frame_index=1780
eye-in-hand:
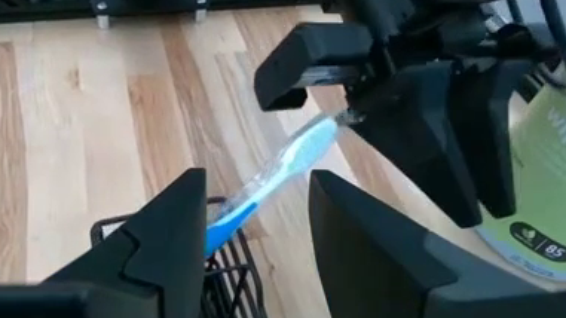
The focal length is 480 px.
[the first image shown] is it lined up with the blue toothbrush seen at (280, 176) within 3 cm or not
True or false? false
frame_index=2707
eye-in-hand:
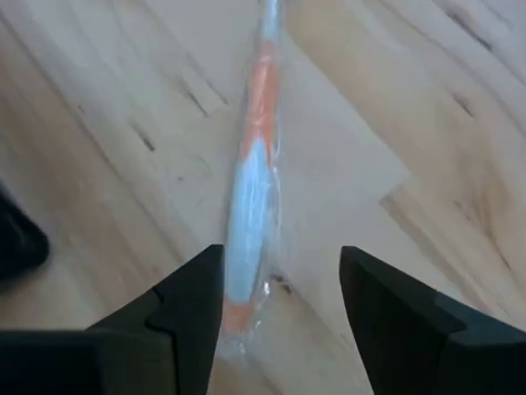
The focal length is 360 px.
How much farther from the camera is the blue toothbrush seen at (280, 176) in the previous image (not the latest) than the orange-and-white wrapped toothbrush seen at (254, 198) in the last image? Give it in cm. 7.9 cm
